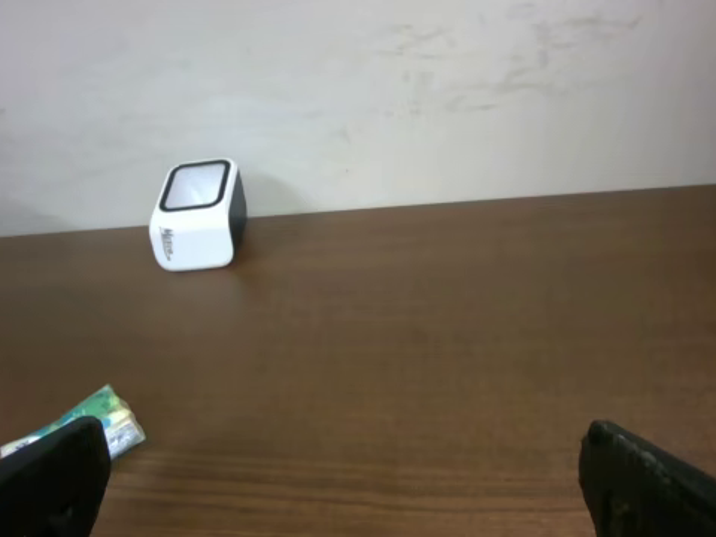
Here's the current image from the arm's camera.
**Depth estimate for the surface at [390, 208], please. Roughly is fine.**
63 centimetres

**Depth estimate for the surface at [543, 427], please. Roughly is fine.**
30 centimetres

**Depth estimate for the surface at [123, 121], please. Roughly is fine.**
60 centimetres

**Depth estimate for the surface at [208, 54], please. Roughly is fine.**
56 centimetres

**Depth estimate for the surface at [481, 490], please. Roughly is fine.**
27 centimetres

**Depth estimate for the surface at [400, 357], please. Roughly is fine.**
37 centimetres

